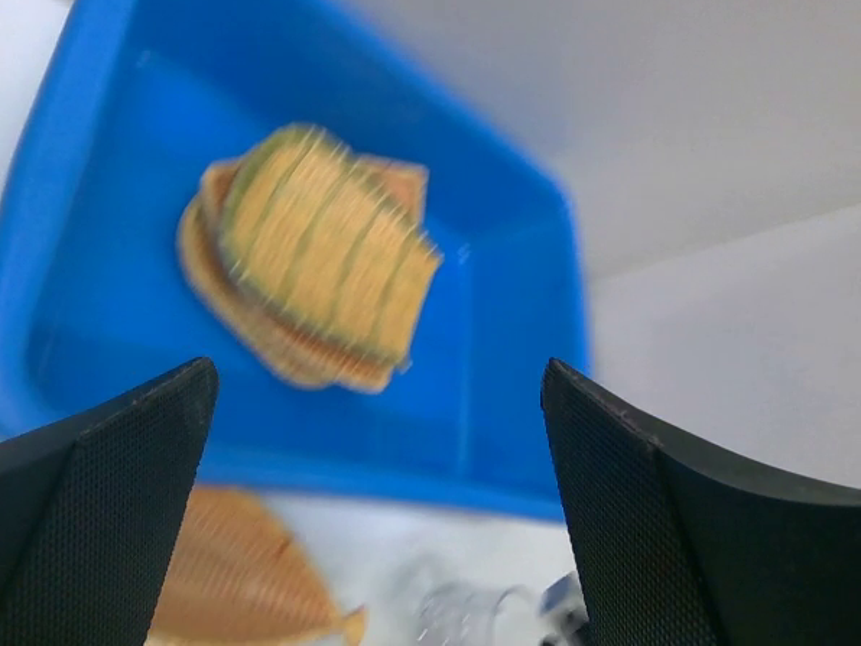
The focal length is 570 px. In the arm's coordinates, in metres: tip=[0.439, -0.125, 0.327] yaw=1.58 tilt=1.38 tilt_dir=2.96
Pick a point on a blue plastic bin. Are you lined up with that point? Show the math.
Blue plastic bin: pixel (191, 52)
Spot straight below the gripper: (36, 471)
Gap right in the picture: about 0.017 m
Gap up in the picture: about 0.328 m
Picture right, in the arm's axes = (cos(yaw), sin(yaw)) = (cos(1.58), sin(1.58)) = (-0.009, 1.000)
Picture up, in the arm's axes = (-sin(yaw), cos(yaw)) = (-1.000, -0.009)
Move = gap right * picture right + gap up * picture up = 0.017 * (-0.009, 1.000) + 0.328 * (-1.000, -0.009) = (-0.328, 0.014) m
New position = tip + move = (0.439, -0.125) + (-0.328, 0.014) = (0.111, -0.111) m
Length of the move = sqrt((-0.328)^2 + 0.014^2) = 0.328 m
Lined up (within 0.02 m)? 0.328 >= 0.02, so no
